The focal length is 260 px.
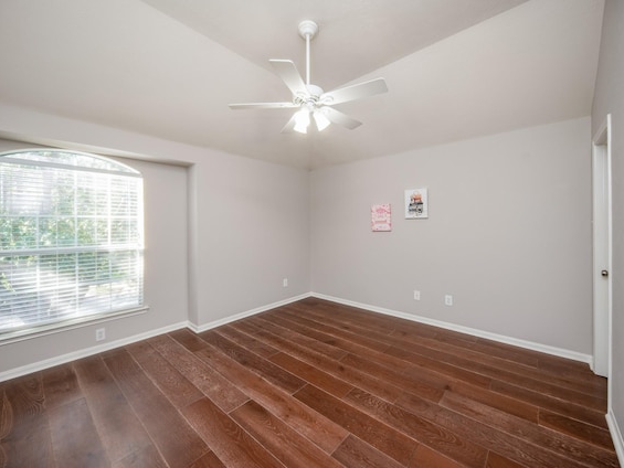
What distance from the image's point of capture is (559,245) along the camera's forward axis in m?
2.83

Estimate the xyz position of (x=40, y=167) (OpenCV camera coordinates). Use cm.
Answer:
(-265, -65, 235)

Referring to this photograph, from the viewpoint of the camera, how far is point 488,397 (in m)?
2.12

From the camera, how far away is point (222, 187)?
11.8 feet

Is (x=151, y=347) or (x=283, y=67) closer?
(x=283, y=67)

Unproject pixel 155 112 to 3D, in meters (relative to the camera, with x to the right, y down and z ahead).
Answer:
(-1.64, -1.27, 2.59)

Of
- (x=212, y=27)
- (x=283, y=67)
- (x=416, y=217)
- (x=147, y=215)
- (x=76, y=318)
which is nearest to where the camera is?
(x=283, y=67)

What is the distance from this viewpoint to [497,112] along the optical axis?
2.84m

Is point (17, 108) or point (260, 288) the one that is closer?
point (17, 108)

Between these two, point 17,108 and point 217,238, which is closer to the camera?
point 17,108

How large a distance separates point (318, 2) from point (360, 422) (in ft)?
9.60

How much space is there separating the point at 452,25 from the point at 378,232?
2.59 m

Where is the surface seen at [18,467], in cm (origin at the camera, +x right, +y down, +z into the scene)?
(-171, 135, 140)

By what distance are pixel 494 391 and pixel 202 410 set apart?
7.66 ft

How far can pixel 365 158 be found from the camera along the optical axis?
418cm

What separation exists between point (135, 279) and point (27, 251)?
999mm

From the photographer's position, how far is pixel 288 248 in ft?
15.1

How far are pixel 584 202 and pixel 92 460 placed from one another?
177 inches

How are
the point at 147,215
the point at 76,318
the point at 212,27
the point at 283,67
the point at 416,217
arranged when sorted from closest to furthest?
the point at 283,67 < the point at 212,27 < the point at 76,318 < the point at 147,215 < the point at 416,217

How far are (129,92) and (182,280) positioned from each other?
229cm

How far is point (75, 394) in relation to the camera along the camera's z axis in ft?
6.67

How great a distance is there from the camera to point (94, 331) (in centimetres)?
269

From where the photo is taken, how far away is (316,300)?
4.72 m
